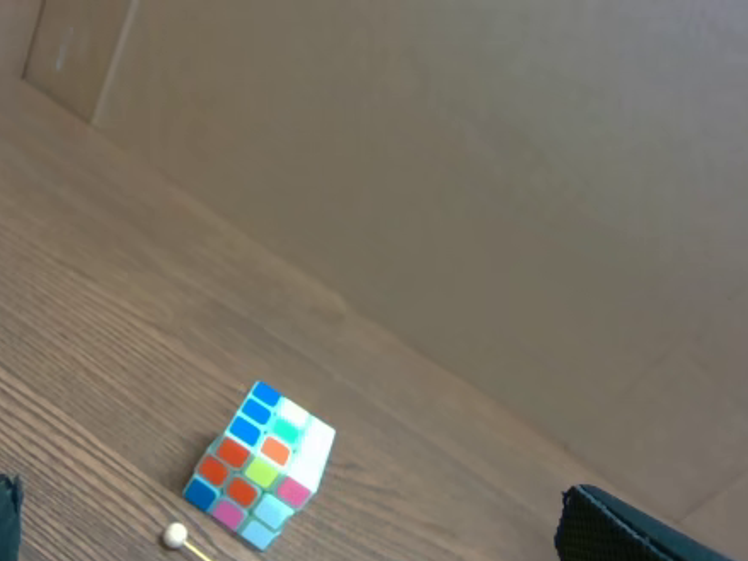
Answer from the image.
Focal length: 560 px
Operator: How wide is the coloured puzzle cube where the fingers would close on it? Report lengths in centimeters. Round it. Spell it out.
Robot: Five centimetres
